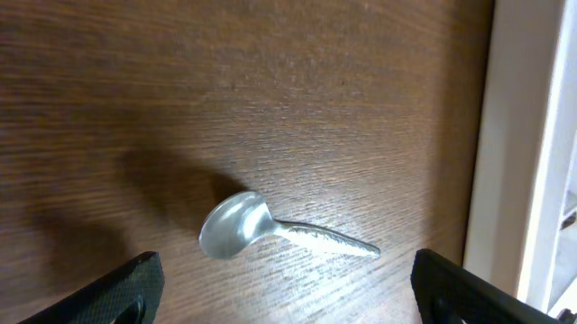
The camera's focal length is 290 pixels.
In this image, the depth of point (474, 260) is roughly 0.25 m.
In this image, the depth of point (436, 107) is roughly 0.20 m.
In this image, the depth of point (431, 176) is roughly 0.21 m.
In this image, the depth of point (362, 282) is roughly 0.18 m.
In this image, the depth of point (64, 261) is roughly 0.09 m.
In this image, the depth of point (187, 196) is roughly 0.11 m.
